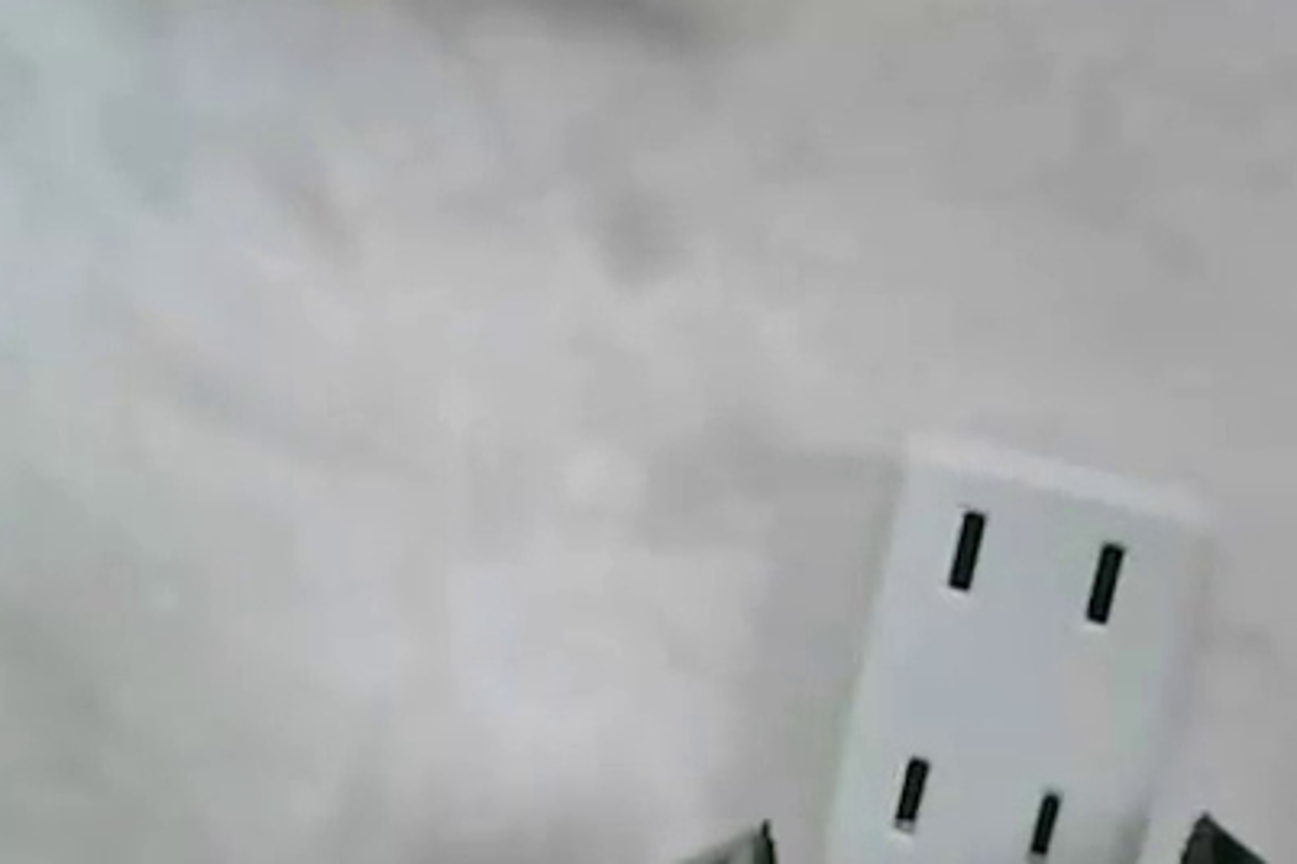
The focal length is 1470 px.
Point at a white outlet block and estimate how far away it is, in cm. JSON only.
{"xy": [1004, 710], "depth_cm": 12.5}
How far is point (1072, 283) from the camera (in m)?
0.130
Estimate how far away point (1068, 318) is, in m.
0.130
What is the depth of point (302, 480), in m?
0.139
